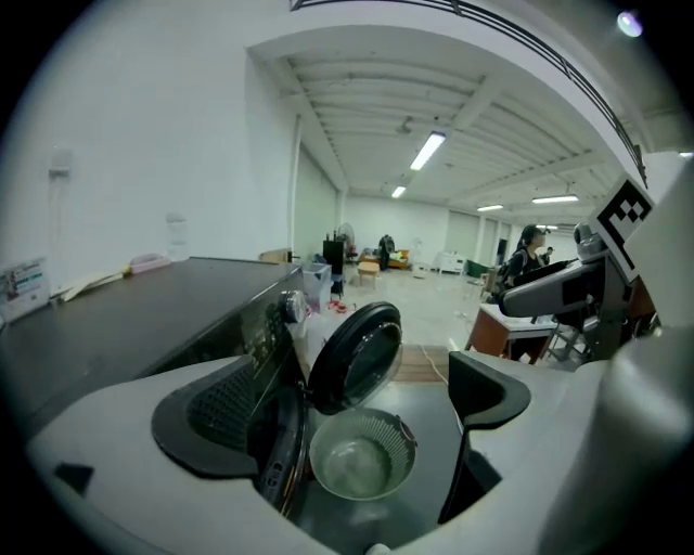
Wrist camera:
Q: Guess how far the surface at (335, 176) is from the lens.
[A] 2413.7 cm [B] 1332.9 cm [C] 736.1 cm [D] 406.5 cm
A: D
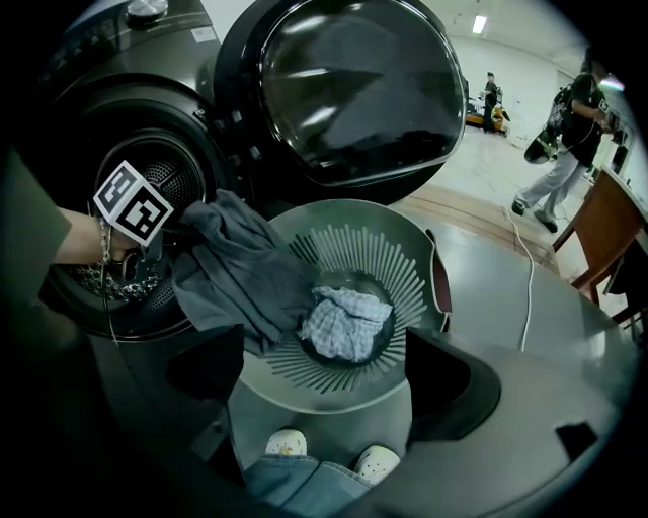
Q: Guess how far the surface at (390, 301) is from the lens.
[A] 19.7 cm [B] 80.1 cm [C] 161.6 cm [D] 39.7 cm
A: D
